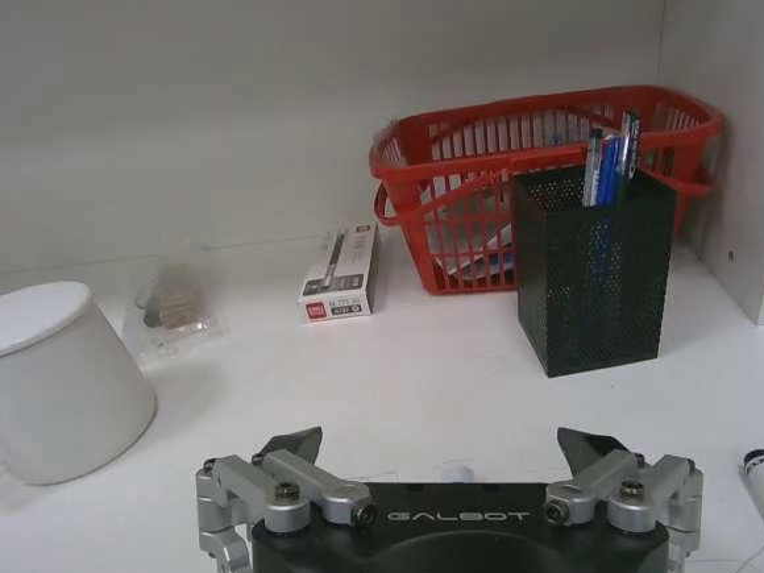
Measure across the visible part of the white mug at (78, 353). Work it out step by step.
Real span ≈ 12.0 cm
Opposite edges: (78, 282), (78, 477)
Span in pixels = 477 − 282 = 195 px
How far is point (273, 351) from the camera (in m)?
0.40
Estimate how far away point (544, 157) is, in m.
0.33
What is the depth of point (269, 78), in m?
0.50
